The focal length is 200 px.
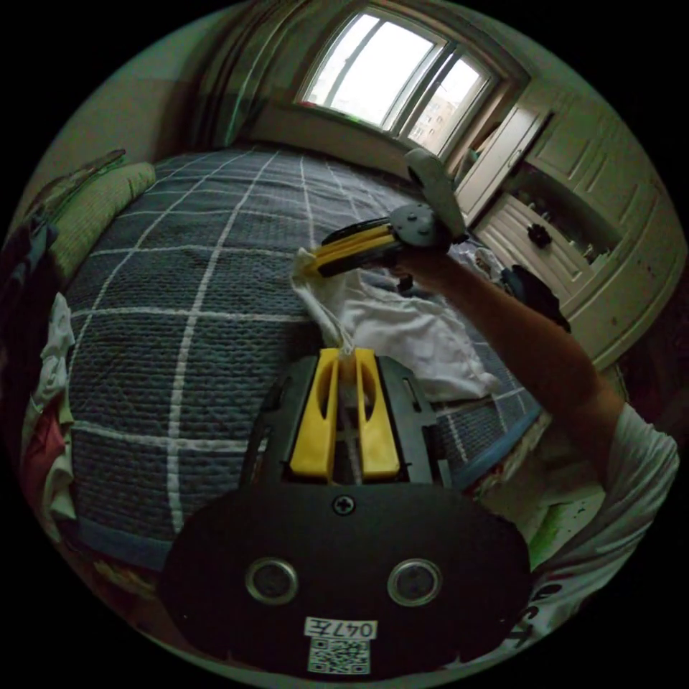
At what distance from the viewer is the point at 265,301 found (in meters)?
0.270

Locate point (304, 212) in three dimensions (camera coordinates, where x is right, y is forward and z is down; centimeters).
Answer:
(-11.7, 46.7, -36.8)

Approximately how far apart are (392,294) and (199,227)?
0.429 metres

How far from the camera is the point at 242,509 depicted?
42 millimetres

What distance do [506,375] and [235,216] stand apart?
806 mm

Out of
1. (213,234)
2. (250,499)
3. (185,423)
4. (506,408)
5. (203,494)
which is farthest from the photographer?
(506,408)

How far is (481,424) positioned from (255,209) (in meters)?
0.689

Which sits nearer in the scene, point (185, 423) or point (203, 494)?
point (203, 494)

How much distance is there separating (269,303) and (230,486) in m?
0.230

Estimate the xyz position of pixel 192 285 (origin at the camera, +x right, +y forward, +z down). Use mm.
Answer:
(-227, 235, -93)

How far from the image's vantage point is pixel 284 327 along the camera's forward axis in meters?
0.258

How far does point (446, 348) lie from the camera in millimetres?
394

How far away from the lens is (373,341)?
311 millimetres

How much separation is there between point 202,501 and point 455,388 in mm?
392

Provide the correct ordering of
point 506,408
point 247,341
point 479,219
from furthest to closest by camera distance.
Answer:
point 479,219 → point 506,408 → point 247,341

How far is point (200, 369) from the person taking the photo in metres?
0.185

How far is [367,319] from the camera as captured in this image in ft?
1.107

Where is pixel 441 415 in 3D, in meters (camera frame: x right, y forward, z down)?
(0.146, 0.289, 0.103)

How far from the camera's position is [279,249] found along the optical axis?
34.4 cm

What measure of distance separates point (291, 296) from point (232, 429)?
205 mm

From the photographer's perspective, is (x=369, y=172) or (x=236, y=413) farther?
(x=369, y=172)

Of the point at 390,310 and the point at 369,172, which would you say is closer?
the point at 390,310

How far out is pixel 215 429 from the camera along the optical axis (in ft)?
0.531
